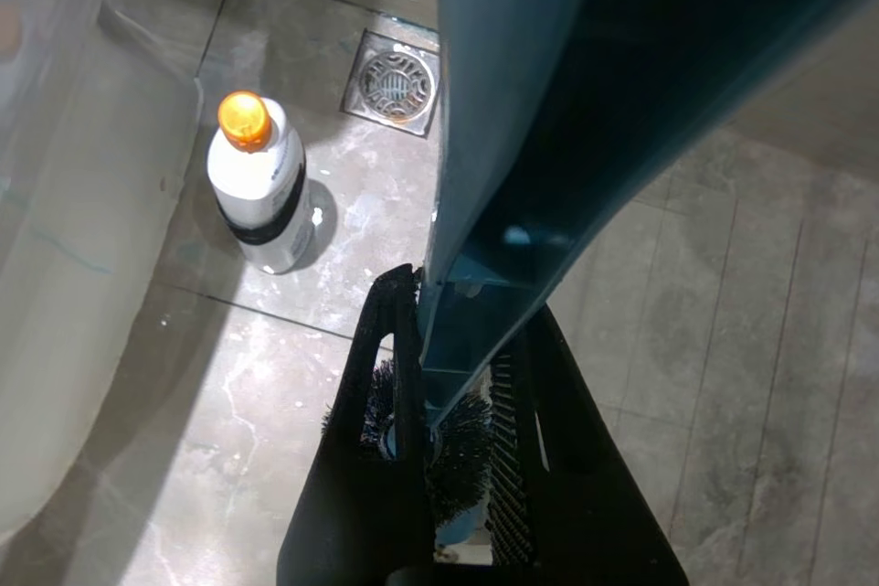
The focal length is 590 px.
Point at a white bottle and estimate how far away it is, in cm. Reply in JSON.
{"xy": [257, 164], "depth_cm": 37.8}
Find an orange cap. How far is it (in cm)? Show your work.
Location: (244, 121)
Endpoints: (223, 132), (266, 111)
Size in pixels = sqrt((266 - 223)**2 + (132 - 111)**2) = 48 px
Actual size ~ 2.8 cm
Distance = focal length * actual size / size in pixels = 590 * 2.8 / 48 = 34.4 cm
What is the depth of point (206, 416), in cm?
59.9
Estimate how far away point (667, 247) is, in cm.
64.3
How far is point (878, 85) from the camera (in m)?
0.547
